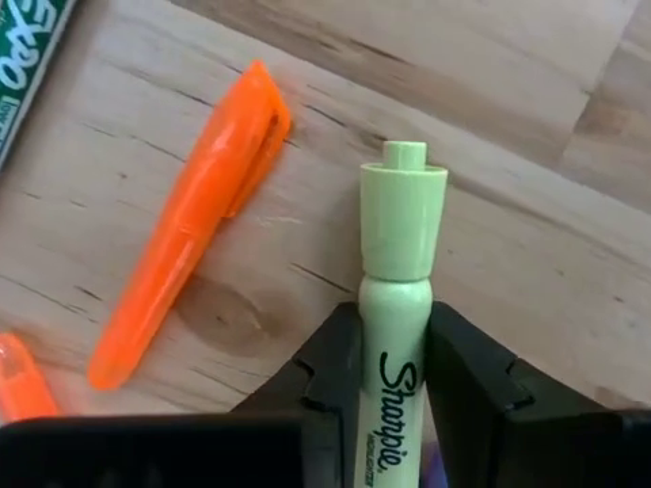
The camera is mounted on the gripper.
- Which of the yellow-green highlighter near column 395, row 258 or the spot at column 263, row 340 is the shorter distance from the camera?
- The yellow-green highlighter near column 395, row 258
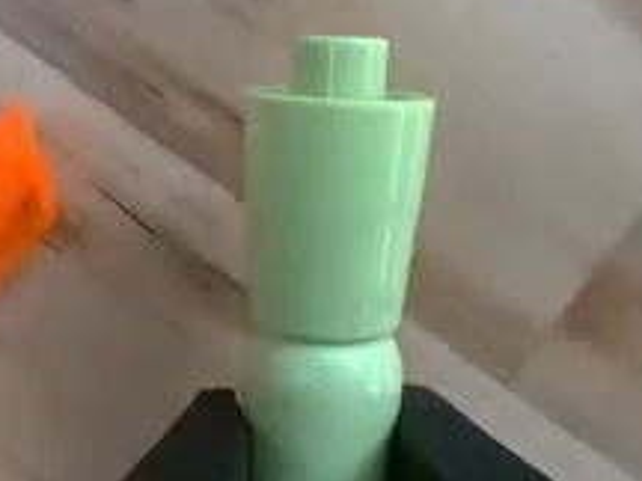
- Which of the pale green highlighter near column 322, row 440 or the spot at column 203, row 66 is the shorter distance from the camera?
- The pale green highlighter near column 322, row 440
